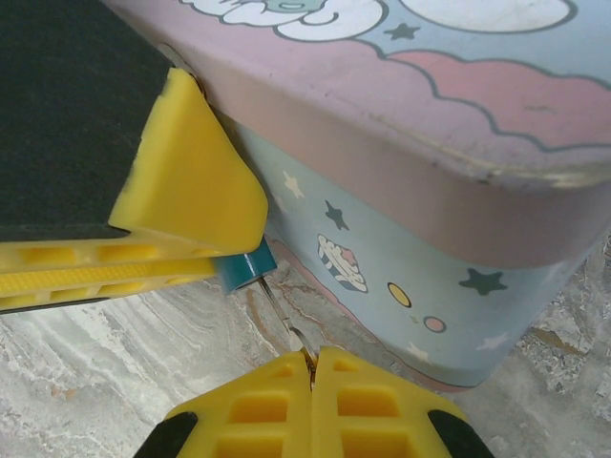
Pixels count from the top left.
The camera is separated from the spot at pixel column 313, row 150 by 6.6 cm.
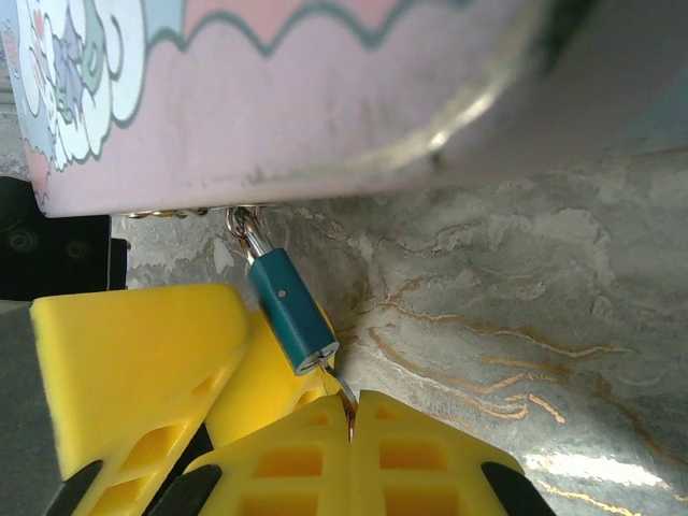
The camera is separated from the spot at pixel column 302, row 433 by 7.4 cm.
